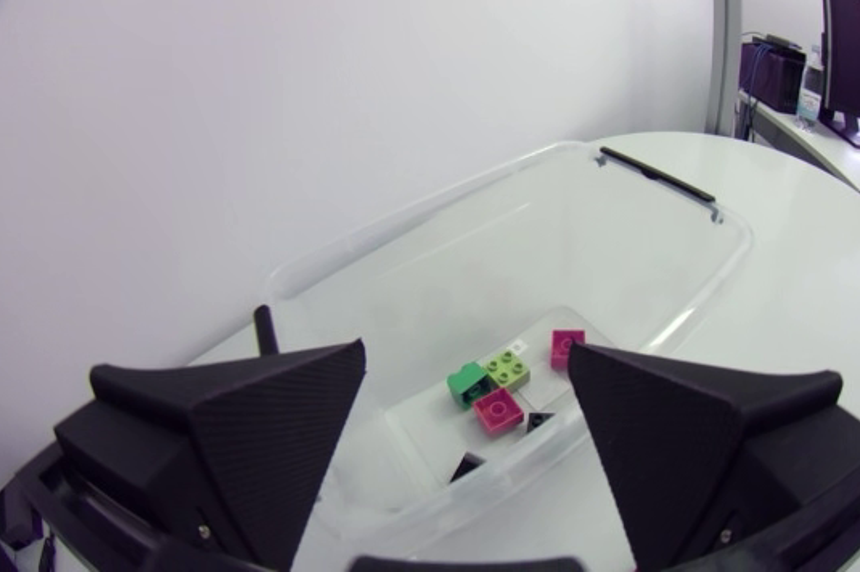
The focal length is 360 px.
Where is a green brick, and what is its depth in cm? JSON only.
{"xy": [471, 386], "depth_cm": 29.7}
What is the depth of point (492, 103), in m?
0.559
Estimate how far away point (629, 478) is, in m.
0.066
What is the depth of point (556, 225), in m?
0.329
